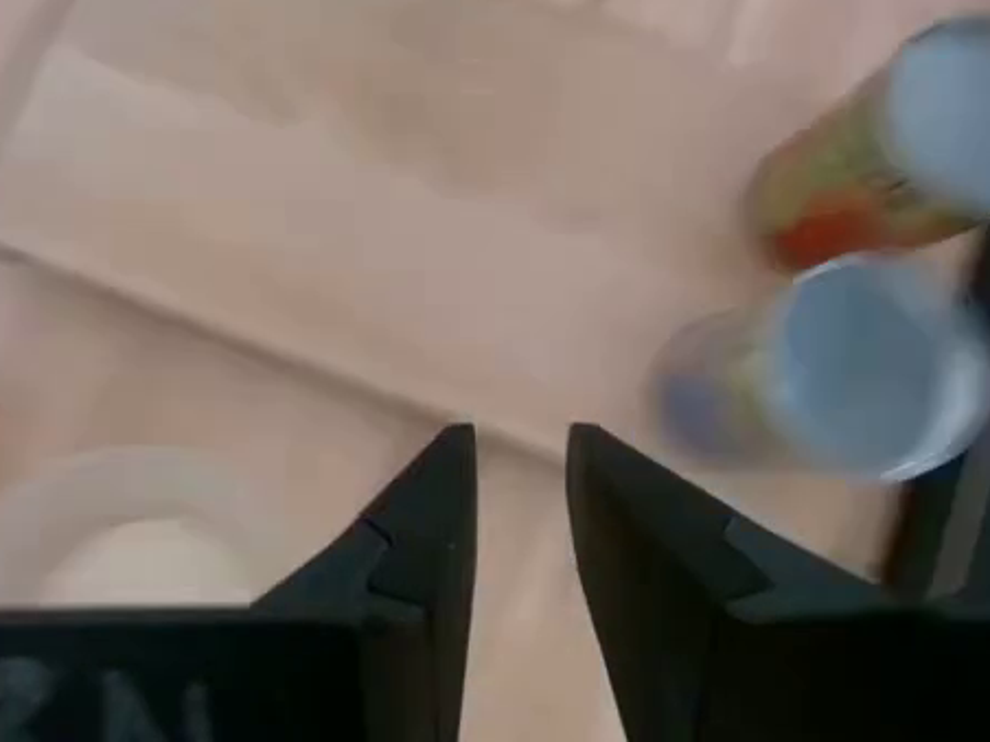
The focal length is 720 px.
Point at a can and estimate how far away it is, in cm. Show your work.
Location: (934, 154)
Endpoints: (891, 62), (949, 234)
Apparent span = √((949 − 891)² + (234 − 62)²) = 182 px
True span ≈ 6.1 cm
Distance = focal length × true span ÷ apparent span = 720 × 6.1 ÷ 182 = 24.1 cm
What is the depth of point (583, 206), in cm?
31.4
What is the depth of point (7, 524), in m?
0.279
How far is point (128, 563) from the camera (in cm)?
31.2
